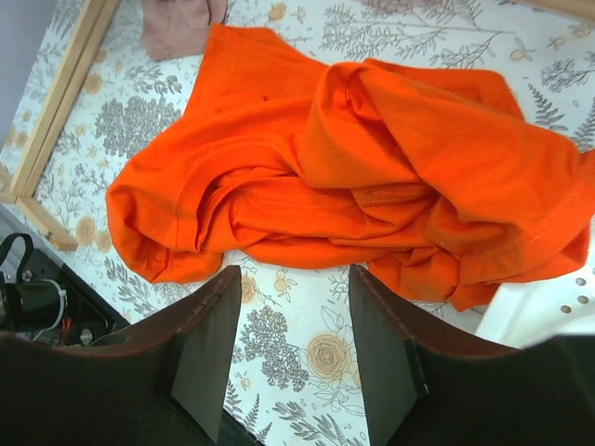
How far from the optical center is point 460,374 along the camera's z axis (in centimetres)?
4.7

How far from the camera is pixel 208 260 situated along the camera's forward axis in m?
0.360

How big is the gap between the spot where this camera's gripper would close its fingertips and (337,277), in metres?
0.182

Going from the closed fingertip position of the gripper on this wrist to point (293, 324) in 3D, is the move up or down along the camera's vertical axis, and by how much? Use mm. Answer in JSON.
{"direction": "down", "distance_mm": 72}

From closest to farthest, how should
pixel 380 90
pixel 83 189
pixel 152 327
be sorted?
pixel 152 327
pixel 380 90
pixel 83 189

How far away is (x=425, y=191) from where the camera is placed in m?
0.232

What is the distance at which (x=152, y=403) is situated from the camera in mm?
60

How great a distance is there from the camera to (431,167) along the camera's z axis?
209 mm

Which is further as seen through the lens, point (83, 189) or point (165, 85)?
point (83, 189)

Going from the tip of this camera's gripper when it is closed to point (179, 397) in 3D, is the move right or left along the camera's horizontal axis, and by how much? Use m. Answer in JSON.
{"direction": "left", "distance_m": 0.022}

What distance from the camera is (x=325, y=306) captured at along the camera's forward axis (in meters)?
0.328

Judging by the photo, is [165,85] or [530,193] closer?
[530,193]

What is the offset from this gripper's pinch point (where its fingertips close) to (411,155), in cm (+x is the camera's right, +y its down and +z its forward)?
(6.8, -6.1, 6.6)

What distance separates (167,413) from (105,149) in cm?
48.5

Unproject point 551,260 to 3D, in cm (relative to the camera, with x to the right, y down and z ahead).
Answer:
(12.0, 1.6, 17.0)

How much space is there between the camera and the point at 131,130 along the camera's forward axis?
455mm

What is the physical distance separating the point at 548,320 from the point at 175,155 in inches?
12.65

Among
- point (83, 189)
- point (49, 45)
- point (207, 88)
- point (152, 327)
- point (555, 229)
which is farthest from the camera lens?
point (49, 45)

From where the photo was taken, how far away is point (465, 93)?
0.284m

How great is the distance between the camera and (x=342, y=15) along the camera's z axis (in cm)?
34.6

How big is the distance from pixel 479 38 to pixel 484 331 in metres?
0.235

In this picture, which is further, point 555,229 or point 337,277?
point 337,277

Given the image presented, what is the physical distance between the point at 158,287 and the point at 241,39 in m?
0.287

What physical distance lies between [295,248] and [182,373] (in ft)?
0.814

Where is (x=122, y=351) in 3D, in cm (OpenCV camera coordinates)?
(-3.0, 2.1, 6.2)

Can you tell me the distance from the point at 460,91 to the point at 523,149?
117 millimetres

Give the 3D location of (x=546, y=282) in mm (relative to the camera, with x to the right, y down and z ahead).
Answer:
(175, 39, 255)
